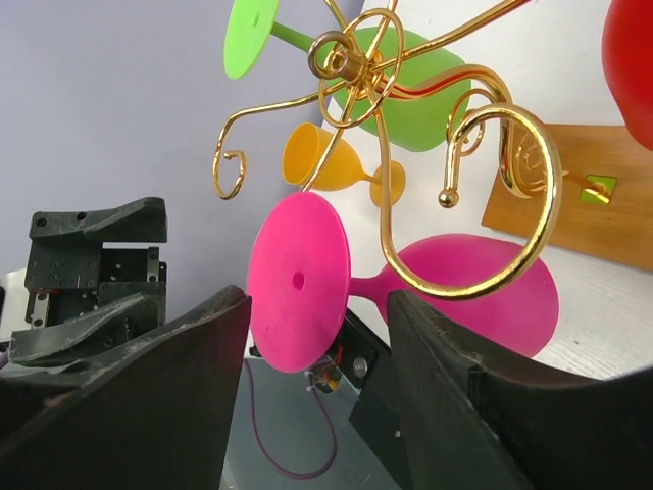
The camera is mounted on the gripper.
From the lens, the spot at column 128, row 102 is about 63.1 cm away.
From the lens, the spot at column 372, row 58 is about 18.9 cm away.
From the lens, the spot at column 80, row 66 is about 58.1 cm away.
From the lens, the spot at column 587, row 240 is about 37.1 cm away.
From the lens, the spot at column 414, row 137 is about 32.0 cm away.
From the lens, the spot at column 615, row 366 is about 35.4 cm away.
